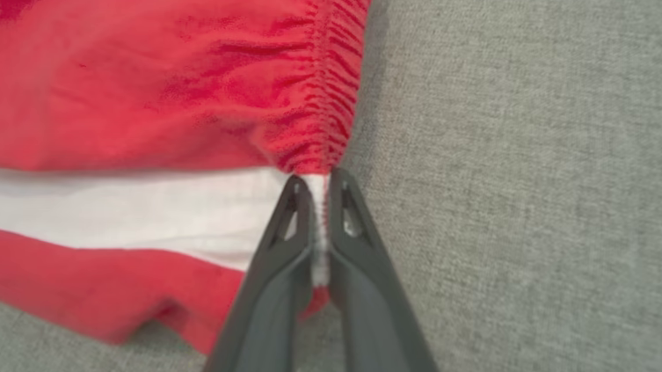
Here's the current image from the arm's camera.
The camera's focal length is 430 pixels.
Depth comparison of the spot at (430, 44) and the spot at (127, 76): the farther is the spot at (430, 44).
Measured from the camera, the spot at (645, 325) is 104 mm away.
The distance between the lens and the spot at (618, 117) is 129 mm.
The distance of the spot at (430, 44) from the spot at (645, 325) is about 103 mm.
Weighing the spot at (520, 251) against the spot at (381, 25) for camera distance, the nearer is the spot at (520, 251).
Taking depth into account, the spot at (381, 25) and the spot at (127, 76) are 95 mm apart.
Measured from the camera, the spot at (464, 148) is 133 mm away.
